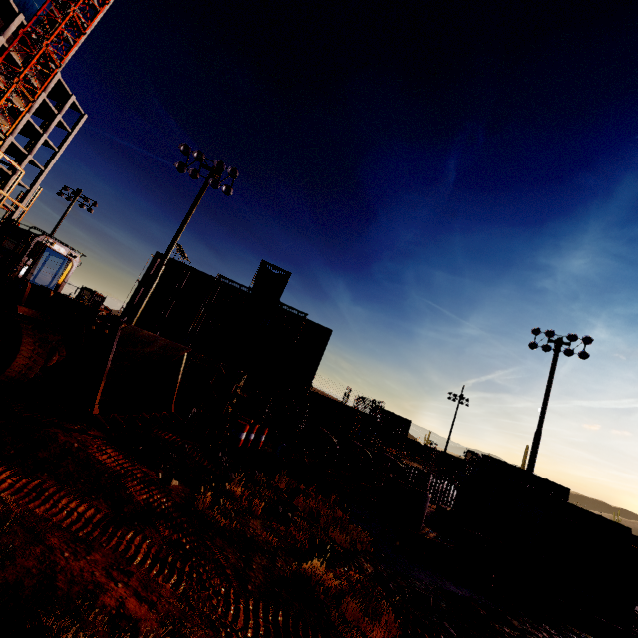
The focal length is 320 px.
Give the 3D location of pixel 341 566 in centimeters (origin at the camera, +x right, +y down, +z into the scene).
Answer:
(46, 510, 657)

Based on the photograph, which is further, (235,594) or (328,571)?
(328,571)

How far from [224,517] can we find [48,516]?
294 cm

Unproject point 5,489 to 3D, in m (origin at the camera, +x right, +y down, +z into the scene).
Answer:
(-4.60, 2.51, 4.68)

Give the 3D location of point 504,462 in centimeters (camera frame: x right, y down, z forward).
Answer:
(707, 544, 1212)

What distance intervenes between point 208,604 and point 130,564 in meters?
1.18

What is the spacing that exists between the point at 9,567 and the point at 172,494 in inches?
121

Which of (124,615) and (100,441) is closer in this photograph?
(124,615)

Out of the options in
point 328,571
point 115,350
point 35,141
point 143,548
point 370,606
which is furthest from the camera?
point 35,141

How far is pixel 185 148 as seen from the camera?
14773 millimetres

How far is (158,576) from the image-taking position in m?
4.24

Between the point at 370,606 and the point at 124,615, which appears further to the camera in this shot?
the point at 370,606

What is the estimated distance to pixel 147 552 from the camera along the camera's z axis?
4.59 meters

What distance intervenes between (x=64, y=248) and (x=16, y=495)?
8.73 meters

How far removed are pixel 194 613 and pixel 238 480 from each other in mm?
4728

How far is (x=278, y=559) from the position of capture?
583 centimetres

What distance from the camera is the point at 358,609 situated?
16.7 feet

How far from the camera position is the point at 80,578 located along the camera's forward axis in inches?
141

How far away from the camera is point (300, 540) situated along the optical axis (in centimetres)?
703

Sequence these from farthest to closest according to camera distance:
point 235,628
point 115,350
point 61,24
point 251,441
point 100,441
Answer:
point 61,24 > point 251,441 > point 115,350 > point 100,441 > point 235,628

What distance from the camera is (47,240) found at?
996cm

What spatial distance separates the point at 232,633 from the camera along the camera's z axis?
3793 millimetres

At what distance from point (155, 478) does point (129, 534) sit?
203cm
